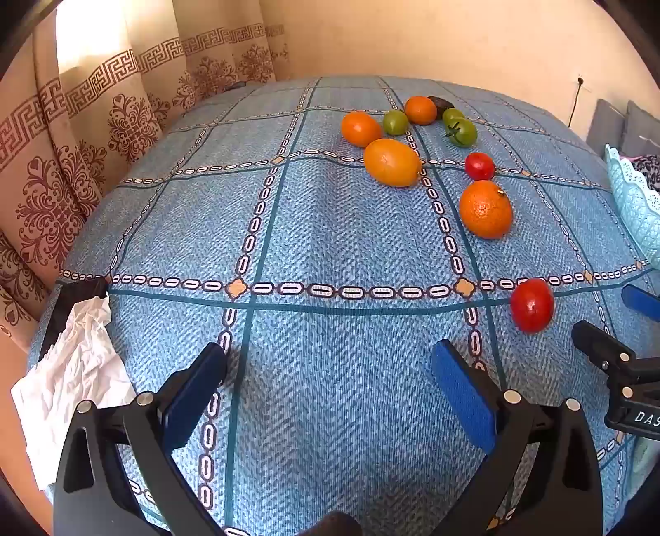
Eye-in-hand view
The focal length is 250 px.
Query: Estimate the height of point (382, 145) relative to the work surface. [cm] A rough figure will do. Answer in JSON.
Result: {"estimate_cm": 3}
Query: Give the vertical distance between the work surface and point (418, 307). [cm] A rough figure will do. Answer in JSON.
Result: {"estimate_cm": 0}
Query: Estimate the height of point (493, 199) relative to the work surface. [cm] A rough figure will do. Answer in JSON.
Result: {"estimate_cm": 3}
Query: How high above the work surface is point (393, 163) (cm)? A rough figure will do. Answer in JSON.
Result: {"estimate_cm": 2}
